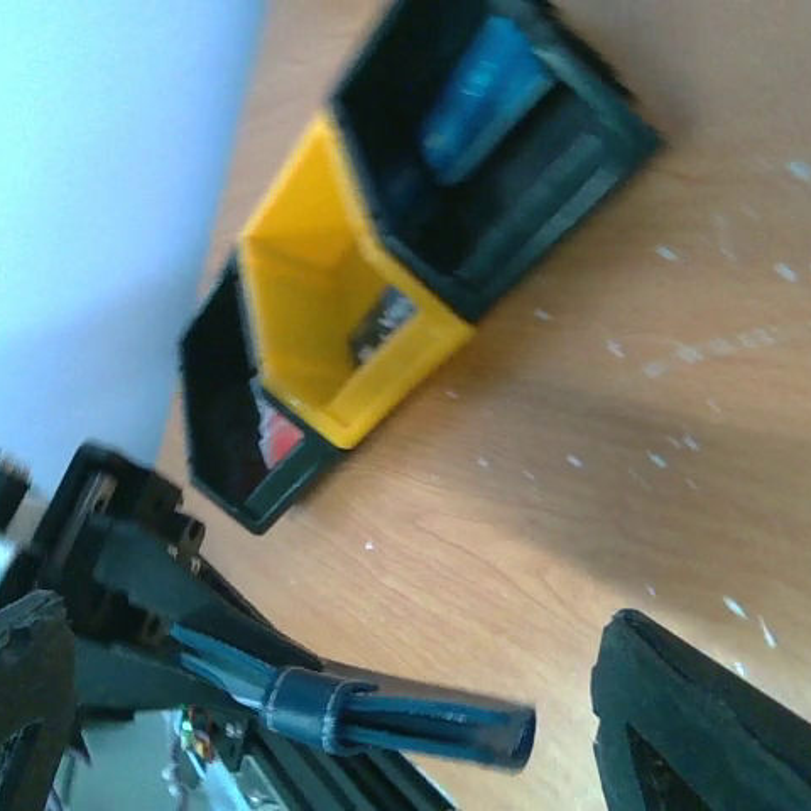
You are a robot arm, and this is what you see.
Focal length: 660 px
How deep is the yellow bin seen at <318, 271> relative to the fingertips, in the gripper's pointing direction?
The yellow bin seen at <318, 271>: 424 millimeters.

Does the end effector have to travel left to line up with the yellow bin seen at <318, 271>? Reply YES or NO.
YES

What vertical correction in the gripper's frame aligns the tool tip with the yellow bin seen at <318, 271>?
Move the gripper 73 millimeters down.

